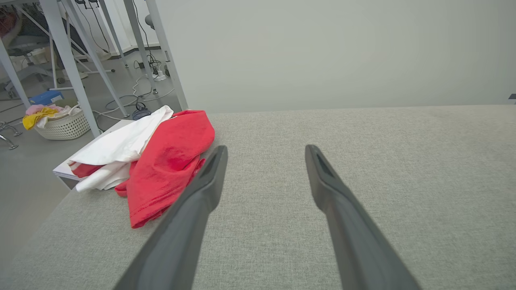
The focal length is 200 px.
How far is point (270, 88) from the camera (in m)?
0.670
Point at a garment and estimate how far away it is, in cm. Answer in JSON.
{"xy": [167, 166], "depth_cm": 26.6}
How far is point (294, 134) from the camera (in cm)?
36.7
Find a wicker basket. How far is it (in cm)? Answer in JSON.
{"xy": [67, 128], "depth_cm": 103.4}
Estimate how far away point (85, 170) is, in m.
0.295
